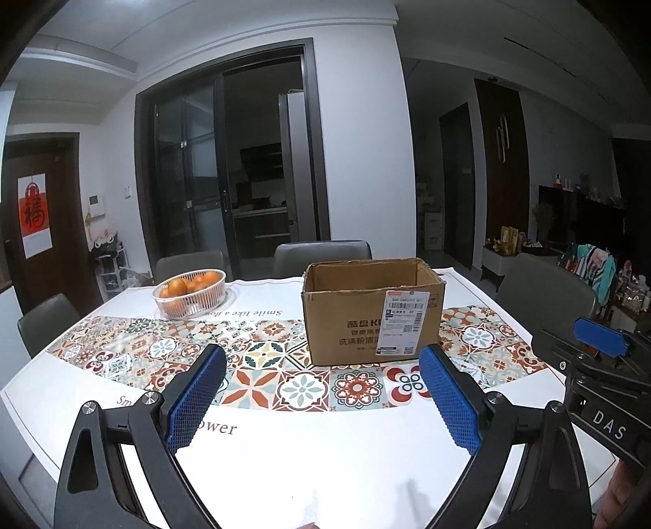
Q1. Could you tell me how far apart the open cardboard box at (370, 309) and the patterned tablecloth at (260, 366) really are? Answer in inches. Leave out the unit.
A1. 9.3

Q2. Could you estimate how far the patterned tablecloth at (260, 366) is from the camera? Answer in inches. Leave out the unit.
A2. 17.6

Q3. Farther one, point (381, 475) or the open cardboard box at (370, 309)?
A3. open cardboard box at (370, 309)

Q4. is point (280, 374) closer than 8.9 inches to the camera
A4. no

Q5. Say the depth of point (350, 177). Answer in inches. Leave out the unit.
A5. 59.3

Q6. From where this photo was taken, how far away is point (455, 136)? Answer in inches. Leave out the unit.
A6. 101.8

